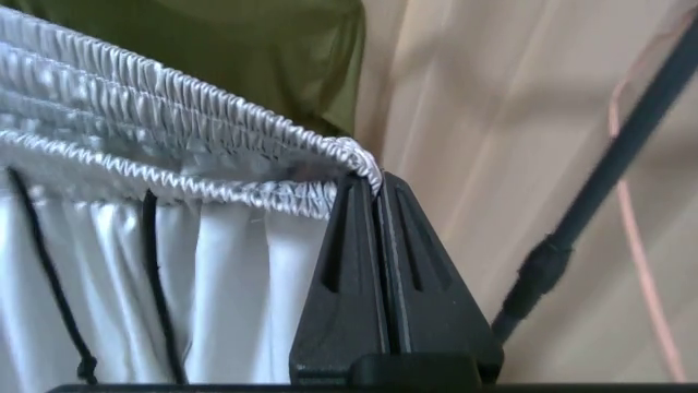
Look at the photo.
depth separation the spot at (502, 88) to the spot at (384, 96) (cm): 9.3
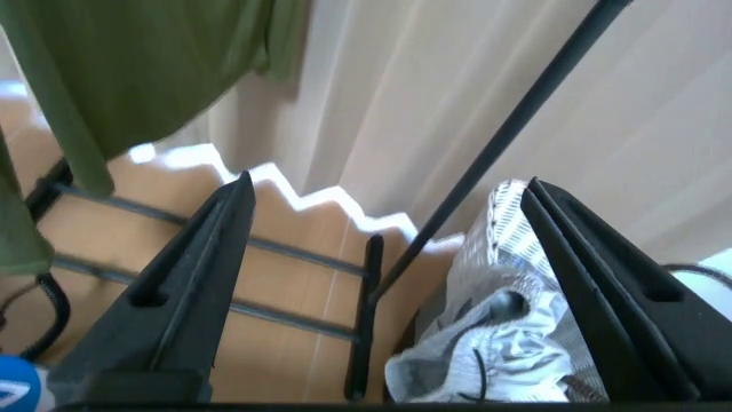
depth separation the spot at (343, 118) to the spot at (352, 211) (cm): 15.5
